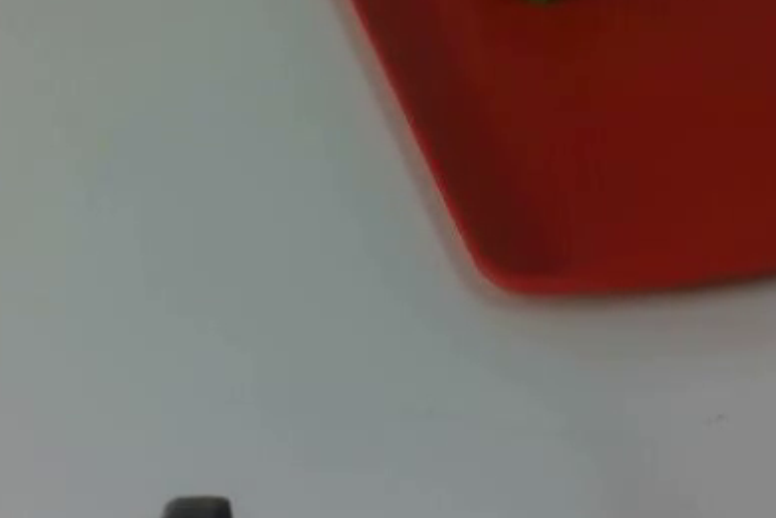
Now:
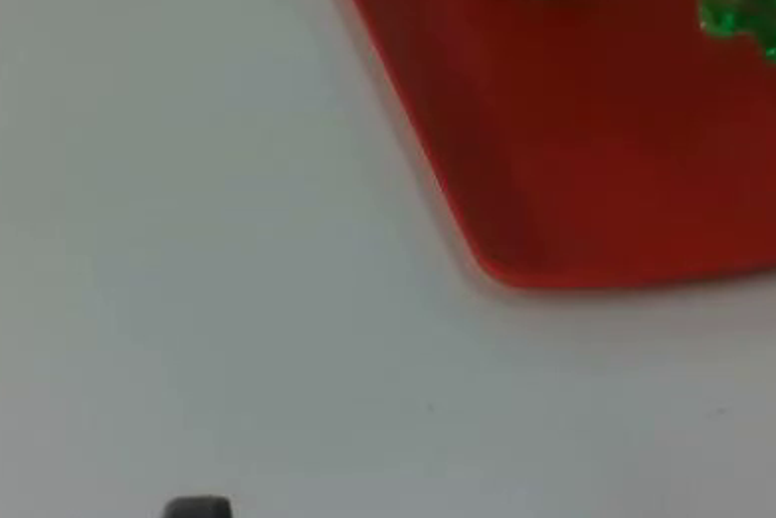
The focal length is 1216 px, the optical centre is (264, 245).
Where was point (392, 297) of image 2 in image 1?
[394, 304]
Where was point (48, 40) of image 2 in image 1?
[48, 47]
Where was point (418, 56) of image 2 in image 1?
[419, 62]
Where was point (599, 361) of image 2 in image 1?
[602, 367]
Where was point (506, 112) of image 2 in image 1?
[507, 117]
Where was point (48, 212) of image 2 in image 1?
[48, 218]
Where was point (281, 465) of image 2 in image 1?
[282, 472]
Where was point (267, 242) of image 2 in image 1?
[268, 248]
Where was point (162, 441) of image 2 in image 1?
[163, 448]
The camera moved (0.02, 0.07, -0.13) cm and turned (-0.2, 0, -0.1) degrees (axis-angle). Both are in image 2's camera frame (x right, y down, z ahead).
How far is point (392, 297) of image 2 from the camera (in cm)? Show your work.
Match in image 1: (394, 304)
Lens distortion: small
With the camera's turn undone = (394, 304) rotated by (0.2, 0, 0.1) degrees = (394, 300)
Parallax in y = 300 − 297 = 3 px, too small to triangulate
Depth ≈ 49.7 cm
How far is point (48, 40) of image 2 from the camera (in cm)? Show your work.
Match in image 1: (48, 47)
Lens distortion: small
With the camera's turn undone = (48, 47) rotated by (0.2, 0, 0.1) degrees = (48, 42)
Parallax in y = 42 − 40 = 2 px, too small to triangulate
Depth ≈ 61.9 cm
